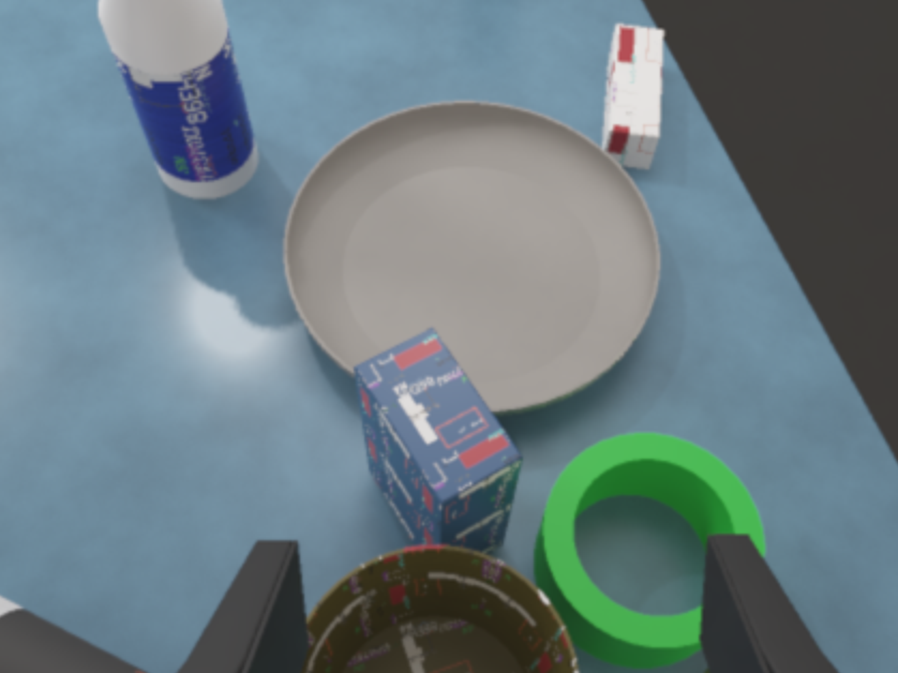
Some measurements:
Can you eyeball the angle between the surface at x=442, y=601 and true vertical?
About 8 deg

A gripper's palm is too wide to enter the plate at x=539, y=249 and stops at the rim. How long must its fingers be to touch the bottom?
About 1 in

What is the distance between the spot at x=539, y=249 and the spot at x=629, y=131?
About 4 in

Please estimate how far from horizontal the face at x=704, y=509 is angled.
About 90 deg

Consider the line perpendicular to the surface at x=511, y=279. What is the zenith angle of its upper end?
About 0 deg

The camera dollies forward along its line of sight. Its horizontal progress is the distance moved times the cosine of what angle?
About 60 deg

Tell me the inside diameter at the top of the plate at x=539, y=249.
About 8 in

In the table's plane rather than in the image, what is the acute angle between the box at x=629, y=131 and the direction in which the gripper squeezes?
About 83 deg

